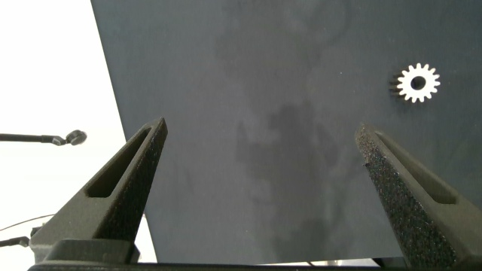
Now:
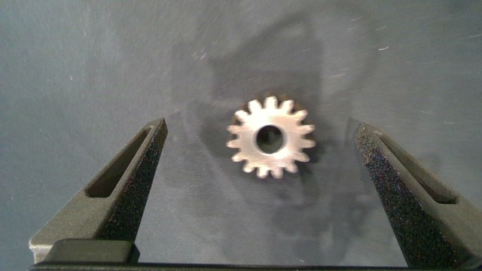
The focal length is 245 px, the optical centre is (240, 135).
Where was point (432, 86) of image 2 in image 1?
out of view
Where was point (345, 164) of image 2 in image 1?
[439, 116]
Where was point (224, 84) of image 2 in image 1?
[396, 56]
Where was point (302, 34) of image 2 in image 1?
[445, 46]
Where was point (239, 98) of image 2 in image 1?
[400, 65]
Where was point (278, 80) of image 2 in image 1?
[423, 63]
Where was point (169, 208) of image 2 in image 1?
[336, 108]
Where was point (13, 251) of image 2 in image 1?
[239, 103]
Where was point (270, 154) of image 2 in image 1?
[414, 89]
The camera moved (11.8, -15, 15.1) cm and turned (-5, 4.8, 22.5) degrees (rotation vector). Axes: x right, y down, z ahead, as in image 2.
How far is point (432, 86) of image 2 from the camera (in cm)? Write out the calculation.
Same point in image 1: out of view, so can't triangulate
Depth by eye ~ 13.6 cm
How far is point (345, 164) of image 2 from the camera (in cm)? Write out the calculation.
Same point in image 1: (439, 116)
Lens distortion: small
Corrected for the turn = (439, 116) rotated by (5, -4.8, -22.5) degrees = (386, 28)
Disparity in y = 28 - 164 = -136 px
Pixels from centre = 28 - 135 = -107 px
Depth = (focal length * move down - pixels from centre * move ahead) / disparity = (245 * (-15) - (-107) * 15.1) / (-136) = (-3675 - (-1615.7)) / (-136) = -2059.3 / (-136) = 15.1 cm
